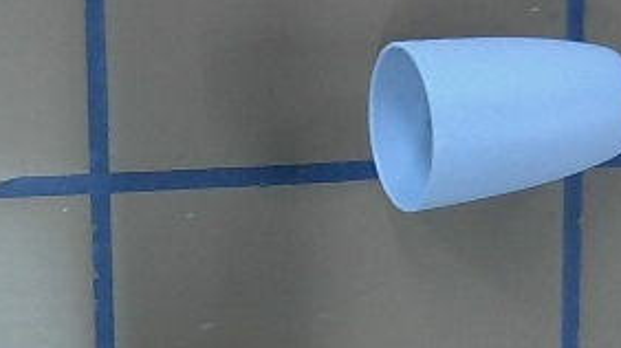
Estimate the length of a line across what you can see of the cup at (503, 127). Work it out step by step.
True size ≈ 6.9 cm
Opposite edges: (500, 39), (506, 190)
Size in the image = √((506 - 500)² + (190 - 39)²) = 151 px
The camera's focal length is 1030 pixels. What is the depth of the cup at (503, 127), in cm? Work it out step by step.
Depth = focal length · true size / size in the image = 1030 · 6.9 / 151 = 47.1 cm
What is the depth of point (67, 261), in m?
0.51
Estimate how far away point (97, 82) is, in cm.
49.9
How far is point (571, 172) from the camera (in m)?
0.48
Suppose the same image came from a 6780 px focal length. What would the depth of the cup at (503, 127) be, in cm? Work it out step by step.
Depth = focal length · true size / size in the image = 6780 · 6.9 / 151 = 309.8 cm
